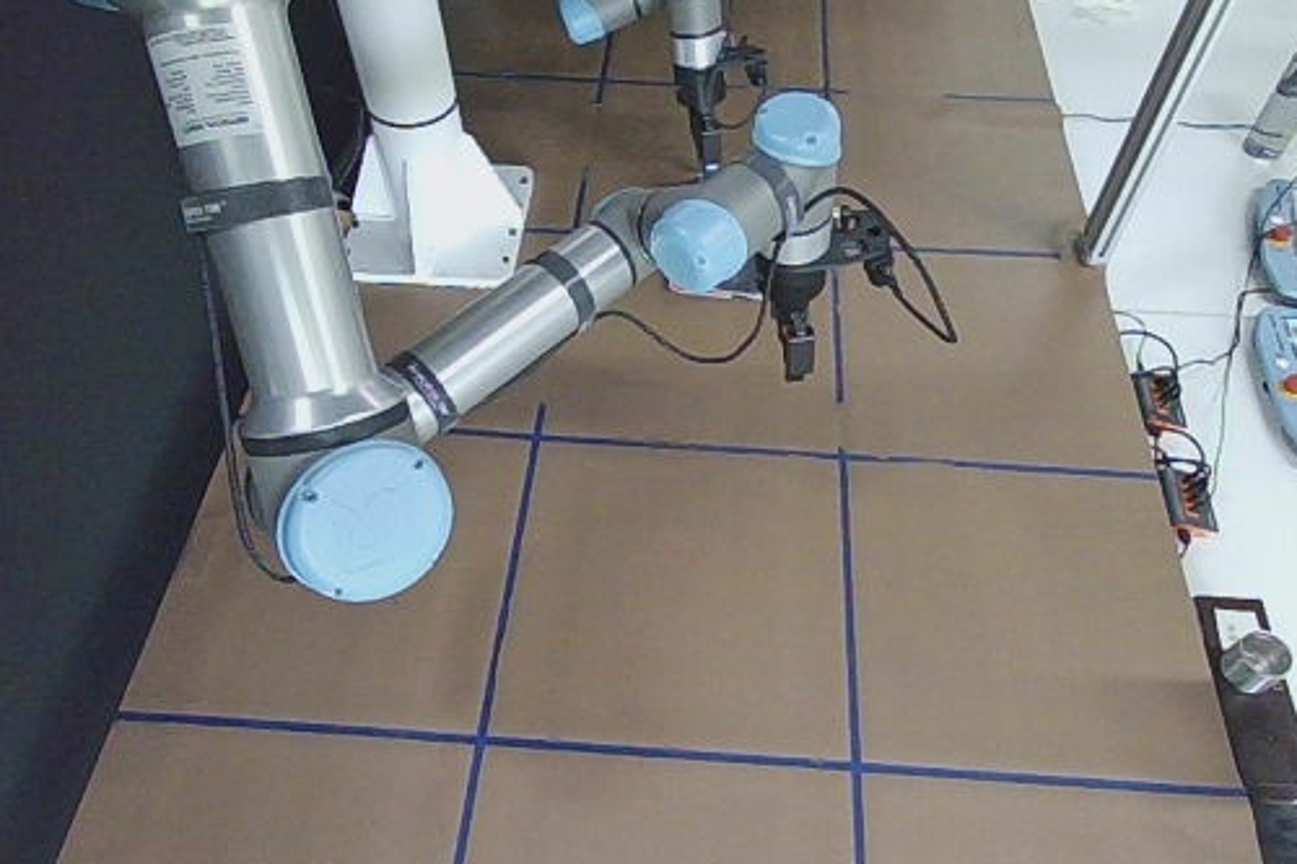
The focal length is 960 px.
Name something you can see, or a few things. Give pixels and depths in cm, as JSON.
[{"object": "crumpled white tissue", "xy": [1101, 1], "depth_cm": 203.6}, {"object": "orange black connector strip", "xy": [1186, 494], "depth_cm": 128.3}, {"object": "clear water bottle", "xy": [1295, 89], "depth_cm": 167.6}, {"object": "small metal cup", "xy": [1251, 662], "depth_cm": 108.6}]
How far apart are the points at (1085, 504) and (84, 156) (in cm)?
121.4
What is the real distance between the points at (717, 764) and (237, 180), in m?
0.72
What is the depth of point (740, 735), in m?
1.03
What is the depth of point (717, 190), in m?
0.81
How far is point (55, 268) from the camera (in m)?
0.99
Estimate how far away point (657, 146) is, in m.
1.61
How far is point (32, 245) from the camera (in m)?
0.95
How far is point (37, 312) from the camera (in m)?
0.97
